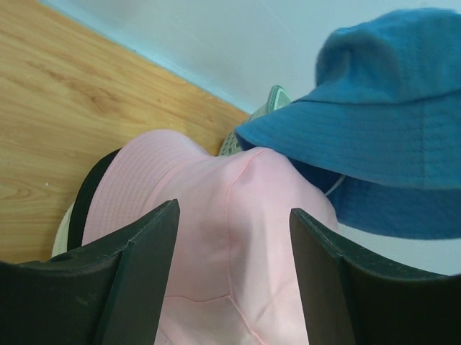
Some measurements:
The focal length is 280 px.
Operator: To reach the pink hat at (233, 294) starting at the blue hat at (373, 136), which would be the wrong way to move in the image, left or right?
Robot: Right.
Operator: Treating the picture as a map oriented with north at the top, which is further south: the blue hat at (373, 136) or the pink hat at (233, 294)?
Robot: The pink hat.
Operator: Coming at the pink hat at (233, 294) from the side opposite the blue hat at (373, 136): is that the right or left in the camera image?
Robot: Left.
